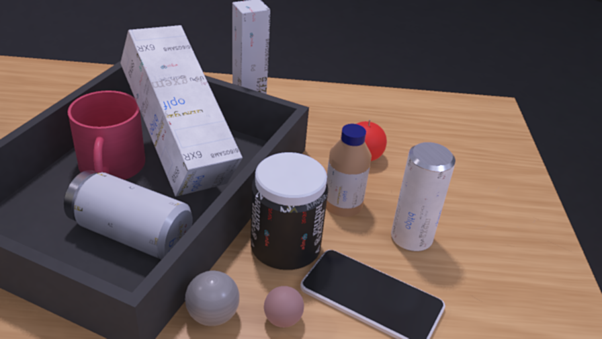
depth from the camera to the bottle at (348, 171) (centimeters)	75.7
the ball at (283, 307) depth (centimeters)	63.2
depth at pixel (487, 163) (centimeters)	91.8
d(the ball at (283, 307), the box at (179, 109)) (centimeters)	27.5
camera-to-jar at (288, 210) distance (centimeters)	65.9
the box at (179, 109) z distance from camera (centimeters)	74.8
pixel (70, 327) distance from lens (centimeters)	63.9
